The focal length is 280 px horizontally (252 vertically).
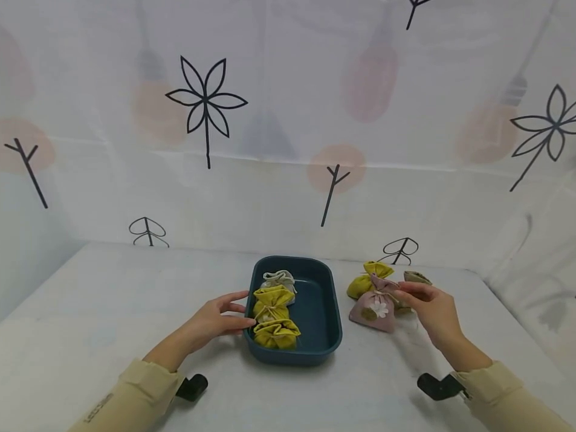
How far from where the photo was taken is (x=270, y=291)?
0.478 metres

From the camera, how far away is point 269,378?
1.477ft

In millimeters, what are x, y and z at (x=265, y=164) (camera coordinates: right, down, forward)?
(-46, -116, 569)

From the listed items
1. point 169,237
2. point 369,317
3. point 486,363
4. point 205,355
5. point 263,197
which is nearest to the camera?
point 486,363

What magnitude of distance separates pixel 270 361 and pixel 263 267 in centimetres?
19.7

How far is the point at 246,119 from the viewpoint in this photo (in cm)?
51.6

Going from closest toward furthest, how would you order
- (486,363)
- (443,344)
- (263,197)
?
(486,363) → (443,344) → (263,197)

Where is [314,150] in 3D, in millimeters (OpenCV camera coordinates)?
(50, -140, 544)

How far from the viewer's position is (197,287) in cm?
61.1

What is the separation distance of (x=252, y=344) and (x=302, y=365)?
0.097 meters

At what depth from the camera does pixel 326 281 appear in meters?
0.591

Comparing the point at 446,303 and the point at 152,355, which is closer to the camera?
the point at 152,355

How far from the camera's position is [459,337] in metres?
0.403

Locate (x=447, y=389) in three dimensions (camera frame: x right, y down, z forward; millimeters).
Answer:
(219, 265, 396)

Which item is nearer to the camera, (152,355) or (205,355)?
(152,355)

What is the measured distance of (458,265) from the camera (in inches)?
28.85

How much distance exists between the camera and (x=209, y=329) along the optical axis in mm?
430

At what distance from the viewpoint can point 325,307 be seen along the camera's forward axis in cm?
56.7

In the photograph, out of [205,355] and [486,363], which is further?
[205,355]

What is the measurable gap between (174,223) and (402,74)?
57.6cm

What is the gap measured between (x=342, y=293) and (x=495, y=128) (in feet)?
1.517

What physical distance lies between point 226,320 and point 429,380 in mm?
310

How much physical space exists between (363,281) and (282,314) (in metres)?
0.197
